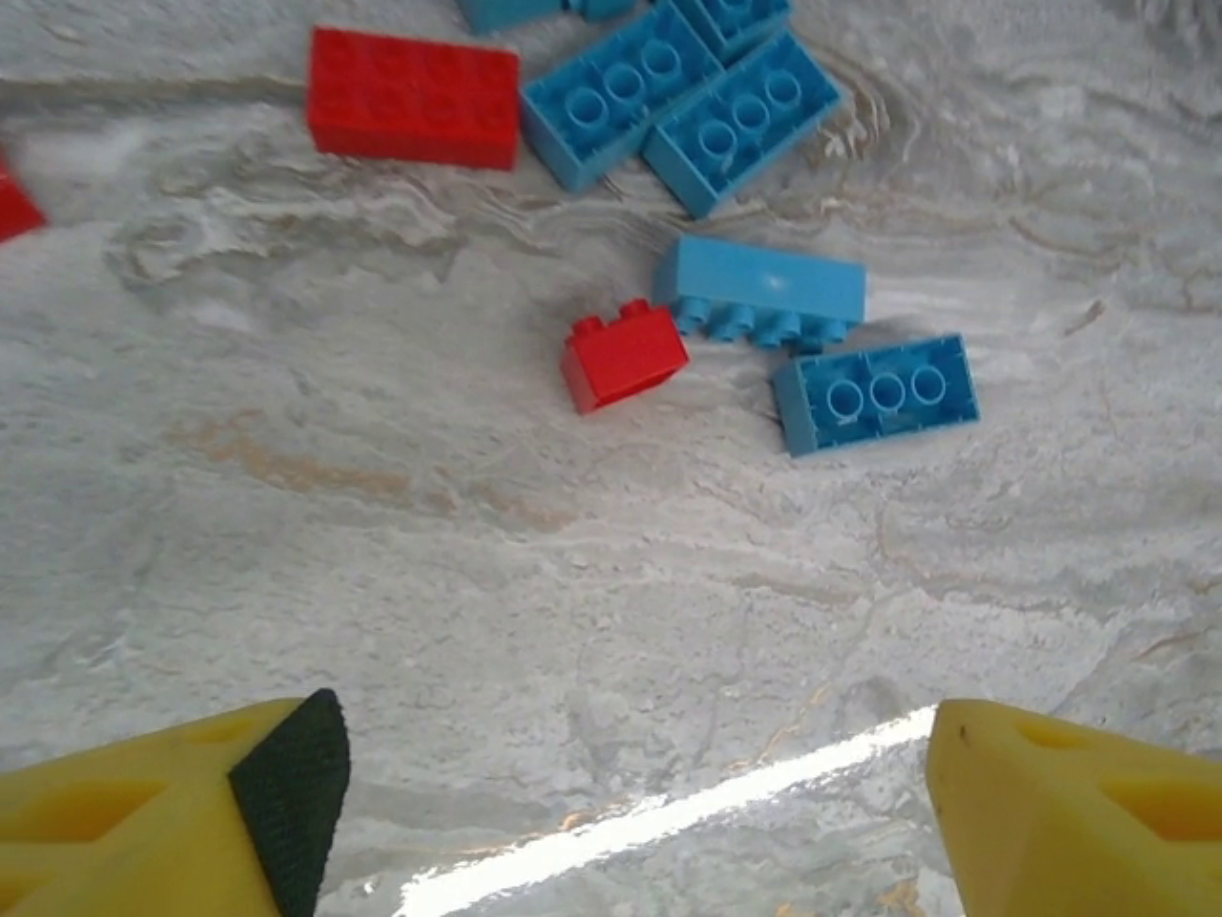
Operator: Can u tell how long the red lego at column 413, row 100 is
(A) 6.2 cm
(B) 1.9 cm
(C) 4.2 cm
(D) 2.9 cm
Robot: (A)
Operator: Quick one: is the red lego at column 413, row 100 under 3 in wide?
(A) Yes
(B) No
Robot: (A)
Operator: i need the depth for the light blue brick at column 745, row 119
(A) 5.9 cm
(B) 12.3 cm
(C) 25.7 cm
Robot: (C)
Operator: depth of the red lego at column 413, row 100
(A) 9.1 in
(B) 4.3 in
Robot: (A)
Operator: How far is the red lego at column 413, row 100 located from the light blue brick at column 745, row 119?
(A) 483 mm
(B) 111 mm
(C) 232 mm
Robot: (B)
